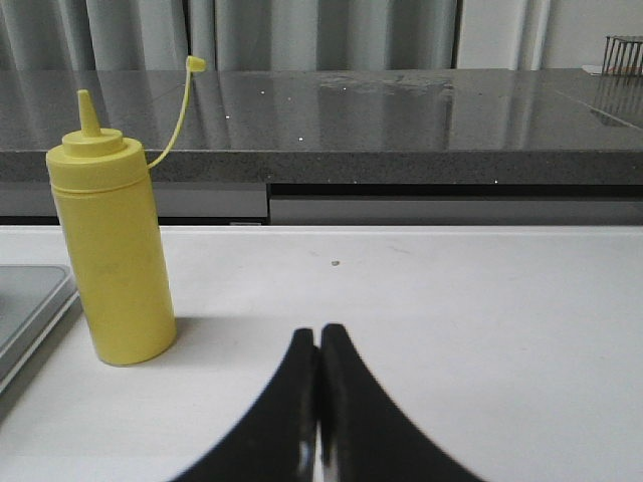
the bottle near (114, 256) lateral side = left
